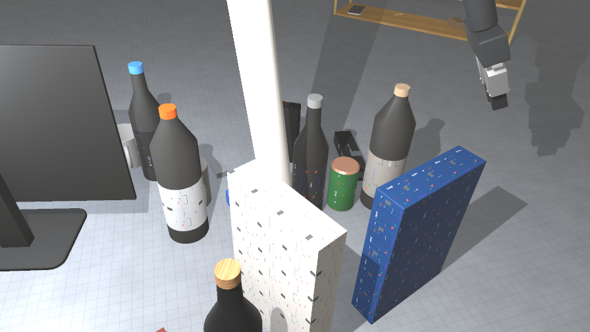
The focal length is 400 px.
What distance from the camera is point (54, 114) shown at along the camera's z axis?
674mm

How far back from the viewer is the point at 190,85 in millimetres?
1445

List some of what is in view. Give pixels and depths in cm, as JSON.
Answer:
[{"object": "bottle", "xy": [311, 155], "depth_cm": 81.9}, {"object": "can", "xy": [342, 183], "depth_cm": 90.0}]

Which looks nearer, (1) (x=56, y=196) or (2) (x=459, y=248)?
(1) (x=56, y=196)

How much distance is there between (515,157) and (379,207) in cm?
78.0

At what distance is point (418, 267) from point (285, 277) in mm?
280

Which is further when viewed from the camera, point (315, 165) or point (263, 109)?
point (315, 165)

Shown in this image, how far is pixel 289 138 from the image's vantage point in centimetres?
105.6

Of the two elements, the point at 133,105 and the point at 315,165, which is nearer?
the point at 315,165

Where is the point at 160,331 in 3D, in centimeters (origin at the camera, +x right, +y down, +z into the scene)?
(-22.7, 28.1, 67.5)

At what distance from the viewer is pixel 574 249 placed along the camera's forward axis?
89.3 cm

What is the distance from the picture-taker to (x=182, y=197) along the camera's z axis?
0.78 meters

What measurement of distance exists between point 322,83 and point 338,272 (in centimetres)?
105.6

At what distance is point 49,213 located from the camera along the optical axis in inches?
35.64

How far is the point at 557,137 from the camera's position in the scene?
4.137 ft

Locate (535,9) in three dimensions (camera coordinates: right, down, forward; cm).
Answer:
(143.3, -93.4, 237.9)

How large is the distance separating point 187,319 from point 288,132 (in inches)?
20.46

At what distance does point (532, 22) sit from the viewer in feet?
7.17
